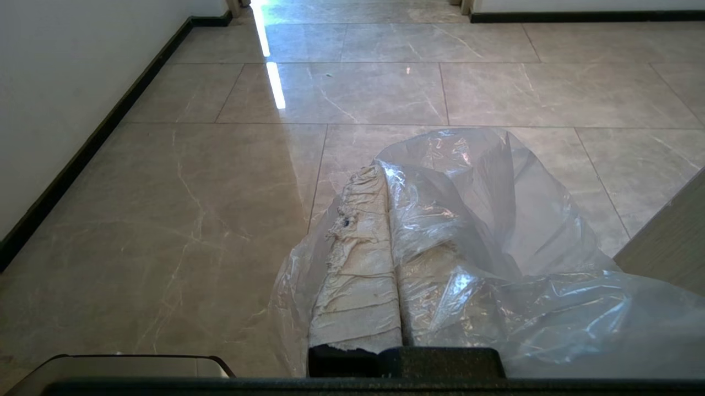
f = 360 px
Question: Which sits further from the lens, pixel (244, 61) or pixel (467, 94)?
Answer: pixel (244, 61)

Question: How much is the distance from pixel (222, 350) to pixel (88, 339) in millimetres? Leave out the unit.
Answer: 306

Question: What's the z-distance of pixel (164, 295) from the camera in millimetres? Leave out the unit.
Answer: 835

Question: Q: distance between pixel (456, 81) and pixel (164, 295) in millimetres? Leave out the unit.
Answer: 1199

Question: Please tell me the depth of pixel (88, 339) as seen from the camera. (in millimetres) Leave out the unit.
Answer: 774

Question: how far past pixel (222, 350) is pixel (292, 192), depth-wise
(in millimetres) Leave out the unit.
Answer: 279

Question: Given 2000 mm, is pixel (456, 81) nearer the camera than that?
Answer: Yes.

